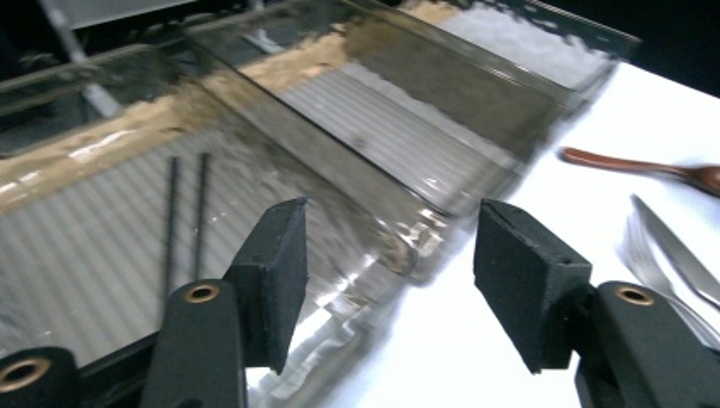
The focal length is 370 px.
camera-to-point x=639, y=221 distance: 0.30 meters
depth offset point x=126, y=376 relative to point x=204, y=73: -0.23 meters
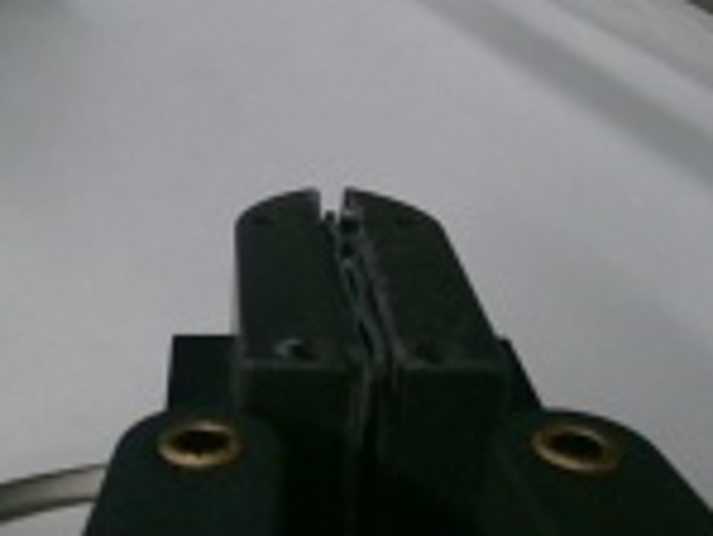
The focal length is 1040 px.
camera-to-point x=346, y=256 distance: 0.10 meters
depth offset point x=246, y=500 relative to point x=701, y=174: -0.13 meters
